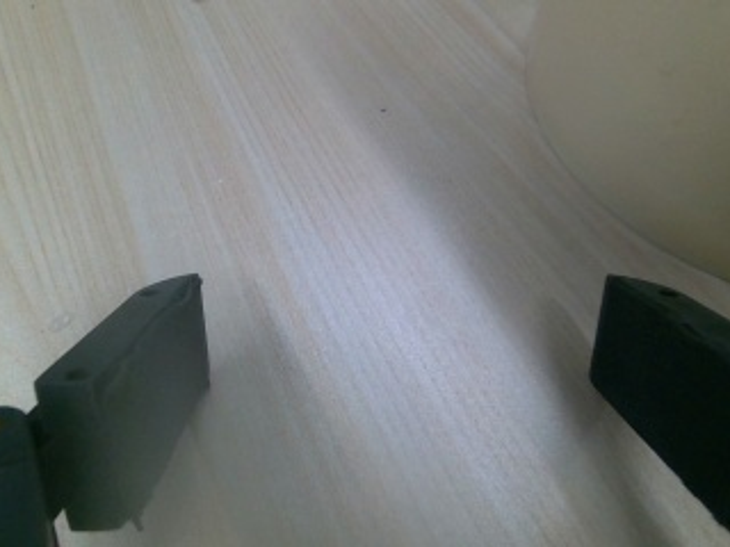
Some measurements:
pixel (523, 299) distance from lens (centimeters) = 11
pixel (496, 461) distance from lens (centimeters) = 9
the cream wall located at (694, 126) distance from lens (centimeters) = 10
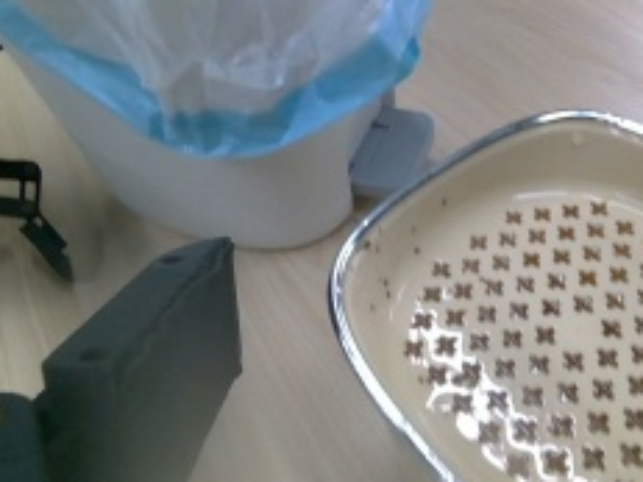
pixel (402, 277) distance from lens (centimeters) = 22
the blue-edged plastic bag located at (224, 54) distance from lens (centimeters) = 23
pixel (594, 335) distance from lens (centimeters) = 19
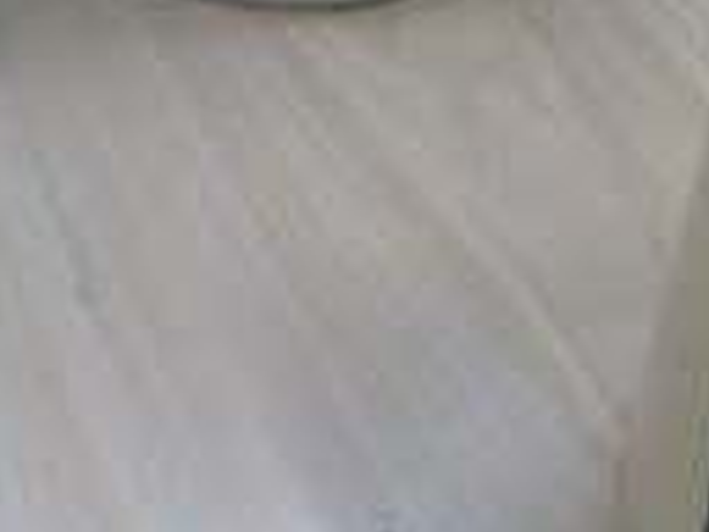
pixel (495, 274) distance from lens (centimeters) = 25
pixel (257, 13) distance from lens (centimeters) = 30
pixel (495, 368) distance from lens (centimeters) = 24
